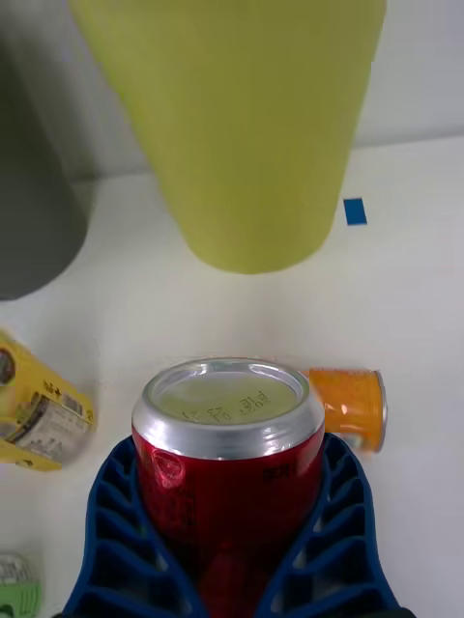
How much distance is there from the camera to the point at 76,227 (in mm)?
392

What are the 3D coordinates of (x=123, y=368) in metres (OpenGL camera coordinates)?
(-0.090, -0.049, -0.319)

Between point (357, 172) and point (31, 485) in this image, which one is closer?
point (31, 485)

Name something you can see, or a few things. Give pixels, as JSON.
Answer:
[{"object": "red can", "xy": [229, 455]}]

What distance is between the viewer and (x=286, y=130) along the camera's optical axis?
235 millimetres

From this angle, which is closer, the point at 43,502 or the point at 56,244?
the point at 43,502

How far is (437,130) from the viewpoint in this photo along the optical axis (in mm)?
425

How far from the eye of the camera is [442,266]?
0.333 metres

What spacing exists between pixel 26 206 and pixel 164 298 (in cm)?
14.2

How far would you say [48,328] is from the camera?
352 millimetres

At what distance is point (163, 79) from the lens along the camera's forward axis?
0.206 m

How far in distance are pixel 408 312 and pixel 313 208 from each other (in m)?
0.117

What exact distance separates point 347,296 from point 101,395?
0.732 ft

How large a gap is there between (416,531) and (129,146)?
0.443m

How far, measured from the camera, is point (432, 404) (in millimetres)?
270

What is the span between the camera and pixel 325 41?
0.639 ft

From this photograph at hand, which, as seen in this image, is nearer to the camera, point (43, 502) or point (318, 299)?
point (43, 502)

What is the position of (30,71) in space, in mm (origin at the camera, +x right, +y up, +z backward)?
(-191, 228, -359)
